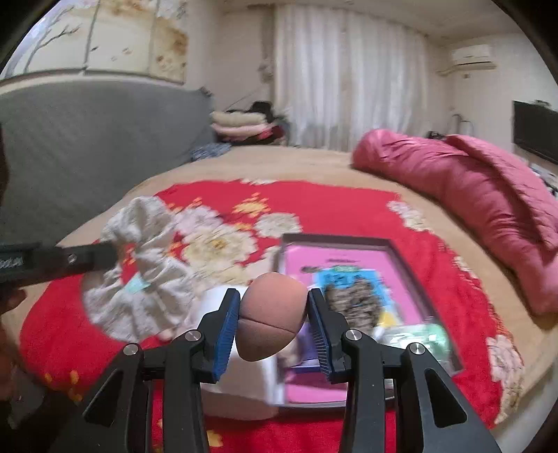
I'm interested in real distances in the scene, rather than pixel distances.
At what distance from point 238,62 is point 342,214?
2.86 m

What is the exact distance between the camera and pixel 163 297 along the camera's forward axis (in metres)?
0.13

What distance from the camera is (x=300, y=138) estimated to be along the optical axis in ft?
8.64

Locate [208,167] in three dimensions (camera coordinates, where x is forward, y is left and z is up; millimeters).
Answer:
(1068, 356, 382)

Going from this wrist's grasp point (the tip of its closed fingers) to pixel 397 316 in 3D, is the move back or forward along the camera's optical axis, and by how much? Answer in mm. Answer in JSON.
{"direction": "forward", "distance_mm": 134}

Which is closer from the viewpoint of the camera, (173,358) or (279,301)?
(173,358)

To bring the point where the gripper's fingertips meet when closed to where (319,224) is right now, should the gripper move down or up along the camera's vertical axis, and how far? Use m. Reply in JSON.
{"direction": "up", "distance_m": 0.072}

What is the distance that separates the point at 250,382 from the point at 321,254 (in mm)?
289

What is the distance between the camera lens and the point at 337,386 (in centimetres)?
18.3

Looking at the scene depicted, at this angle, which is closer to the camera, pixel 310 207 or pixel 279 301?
pixel 279 301

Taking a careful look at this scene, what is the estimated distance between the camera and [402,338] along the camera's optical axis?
18.3 centimetres

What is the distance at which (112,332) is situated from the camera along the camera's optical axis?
0.366 ft

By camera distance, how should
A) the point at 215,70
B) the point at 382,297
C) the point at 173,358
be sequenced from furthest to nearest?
the point at 215,70, the point at 382,297, the point at 173,358

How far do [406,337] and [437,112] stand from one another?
3.66 m

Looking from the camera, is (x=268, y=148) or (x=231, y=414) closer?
(x=231, y=414)

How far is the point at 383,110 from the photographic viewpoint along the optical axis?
2.30 m

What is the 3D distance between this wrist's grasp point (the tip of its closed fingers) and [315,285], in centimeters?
20.7

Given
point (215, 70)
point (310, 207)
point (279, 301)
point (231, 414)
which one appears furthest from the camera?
point (215, 70)

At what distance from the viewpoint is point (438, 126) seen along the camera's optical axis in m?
2.27

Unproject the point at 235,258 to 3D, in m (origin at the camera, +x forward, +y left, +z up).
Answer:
(0.388, 0.073, -0.037)

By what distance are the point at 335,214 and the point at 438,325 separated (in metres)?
0.41

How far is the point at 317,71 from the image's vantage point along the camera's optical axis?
2.12m

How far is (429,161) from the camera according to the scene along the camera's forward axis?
0.73 metres

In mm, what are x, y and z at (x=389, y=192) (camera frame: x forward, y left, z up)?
(723, -432, 175)

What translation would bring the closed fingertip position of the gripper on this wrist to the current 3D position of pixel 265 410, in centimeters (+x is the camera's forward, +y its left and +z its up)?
(0.7, 1.0, -10.6)

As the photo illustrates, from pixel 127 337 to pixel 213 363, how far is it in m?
0.11

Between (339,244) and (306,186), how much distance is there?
1.172ft
